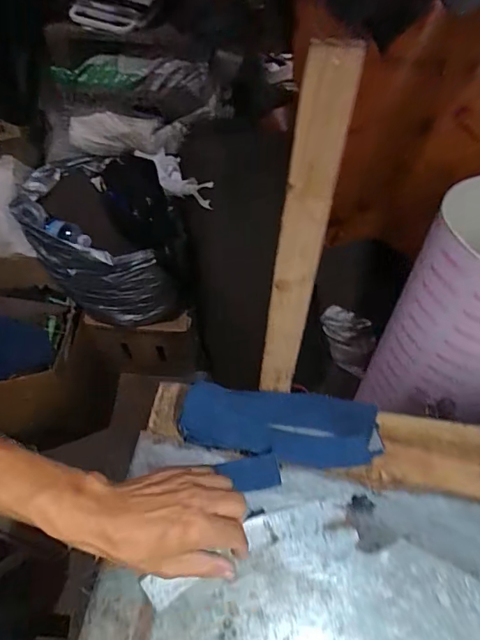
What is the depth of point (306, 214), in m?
0.383
